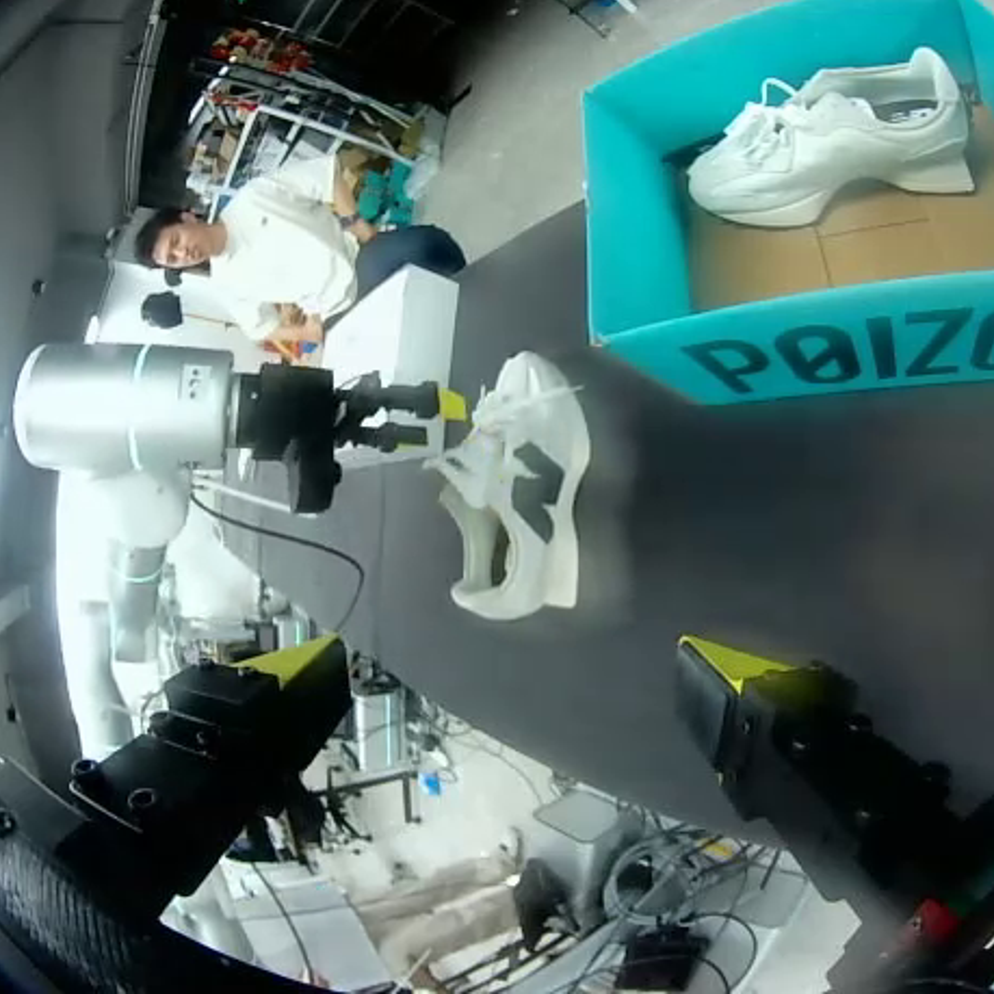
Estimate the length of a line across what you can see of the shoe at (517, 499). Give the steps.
Physical size ≈ 23.1 cm
Endpoints: (496, 387), (538, 608)
Apparent size = √((538 − 496)² + (608 − 387)²) = 225 px
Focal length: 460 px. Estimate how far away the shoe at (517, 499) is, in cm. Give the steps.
Depth = focal length × physical size ÷ apparent size = 460 × 23.1 ÷ 225 = 47.2 cm
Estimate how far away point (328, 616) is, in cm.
100.6
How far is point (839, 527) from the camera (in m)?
0.283
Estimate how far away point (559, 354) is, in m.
0.522
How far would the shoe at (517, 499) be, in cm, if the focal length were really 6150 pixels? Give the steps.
Depth = focal length × physical size ÷ apparent size = 6150 × 23.1 ÷ 225 = 631.4 cm
